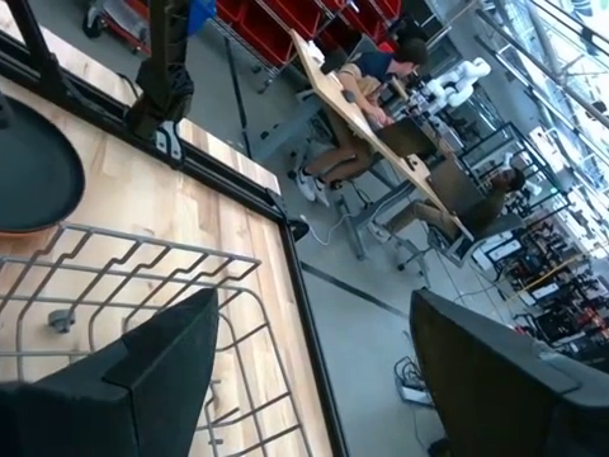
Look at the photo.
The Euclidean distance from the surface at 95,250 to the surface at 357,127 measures 2.09 m.
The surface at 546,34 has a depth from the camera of 4.81 m.
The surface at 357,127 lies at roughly 2.42 m from the camera.
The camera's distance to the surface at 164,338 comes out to 0.07 m.
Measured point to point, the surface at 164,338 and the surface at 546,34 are 5.92 m apart.
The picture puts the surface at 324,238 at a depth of 3.05 m.
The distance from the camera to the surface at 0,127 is 0.35 m.
